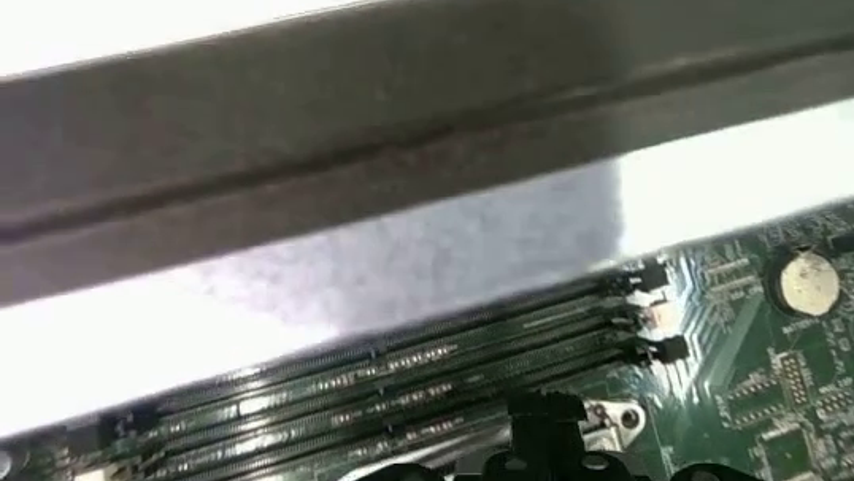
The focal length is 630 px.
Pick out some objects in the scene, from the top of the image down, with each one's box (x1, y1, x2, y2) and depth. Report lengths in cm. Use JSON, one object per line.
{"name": "black memory slot", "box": [152, 279, 608, 414], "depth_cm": 17.3}
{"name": "black memory slot", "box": [157, 313, 610, 454], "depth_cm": 17.1}
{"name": "black memory slot", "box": [156, 322, 613, 479], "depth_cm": 18.2}

